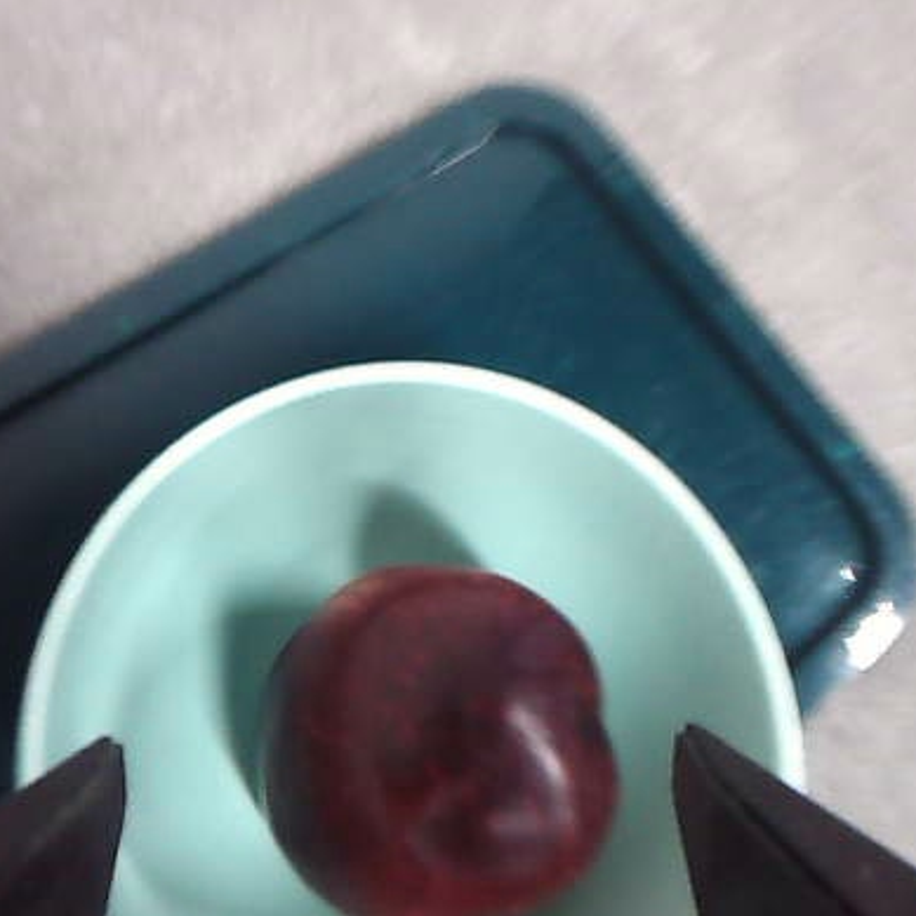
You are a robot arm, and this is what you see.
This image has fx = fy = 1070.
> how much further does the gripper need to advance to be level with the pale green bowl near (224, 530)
8.3 cm.
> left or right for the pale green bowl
Looks like left.
